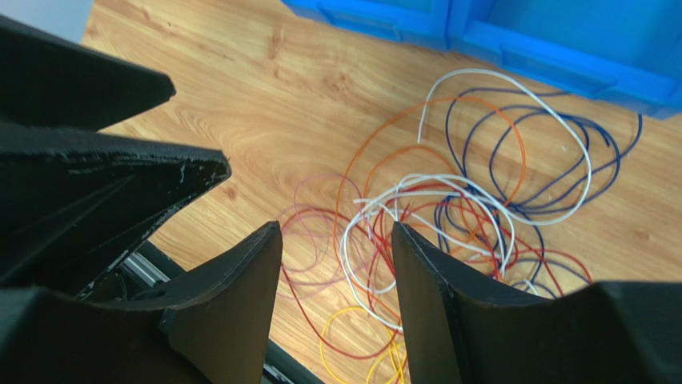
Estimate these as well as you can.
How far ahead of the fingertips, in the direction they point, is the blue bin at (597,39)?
roughly 17.1 cm
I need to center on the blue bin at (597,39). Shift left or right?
right
